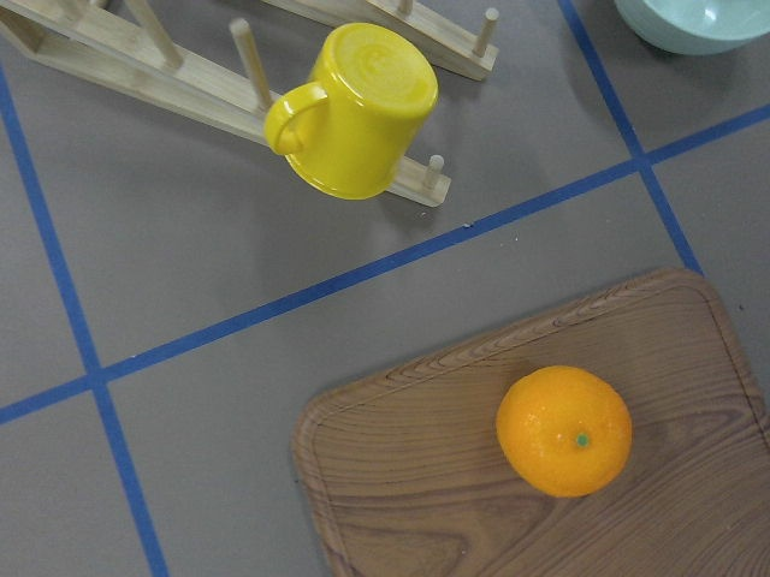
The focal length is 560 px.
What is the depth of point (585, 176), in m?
0.40
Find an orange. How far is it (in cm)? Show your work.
Location: (564, 430)
Edge pixels: (513, 469), (616, 392)
Size in the image = √((616 - 513)² + (469 - 392)²) = 129 px
Real size ≈ 7.3 cm
Distance from the camera = focal length · real size / size in the image = 560 · 7.3 / 129 = 31.7 cm
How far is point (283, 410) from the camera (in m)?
0.37
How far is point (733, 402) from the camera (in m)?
0.37
